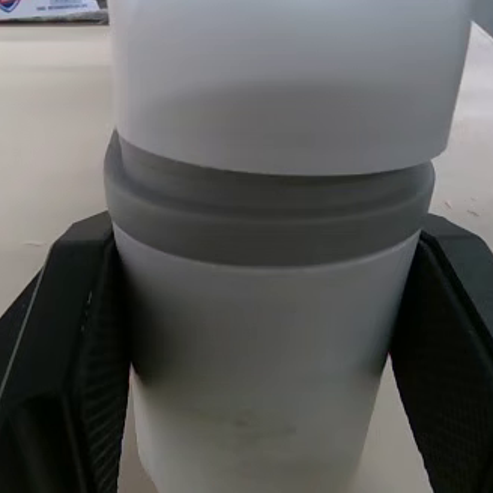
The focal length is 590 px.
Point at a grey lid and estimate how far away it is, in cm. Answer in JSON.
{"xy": [188, 211], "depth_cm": 6.6}
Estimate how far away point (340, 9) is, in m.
0.057
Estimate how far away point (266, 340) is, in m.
0.072
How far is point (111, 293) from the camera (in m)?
0.075
